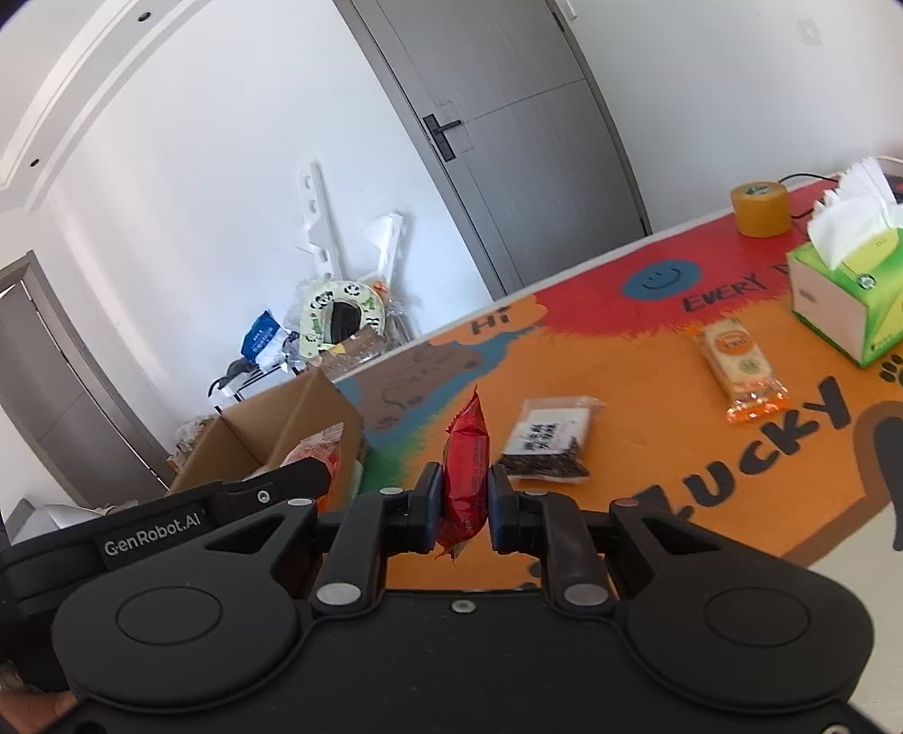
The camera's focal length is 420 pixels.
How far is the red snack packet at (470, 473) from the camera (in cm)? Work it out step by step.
Real size ≈ 1.3 cm
Opposite edges: (444, 472), (486, 475)
Apparent size = √((486 − 444)² + (475 − 472)²) = 42 px
Depth = focal length × real size / apparent size = 420 × 1.3 / 42 = 13.0 cm
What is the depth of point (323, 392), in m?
0.37
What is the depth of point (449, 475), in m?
0.13
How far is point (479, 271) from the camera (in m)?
1.96
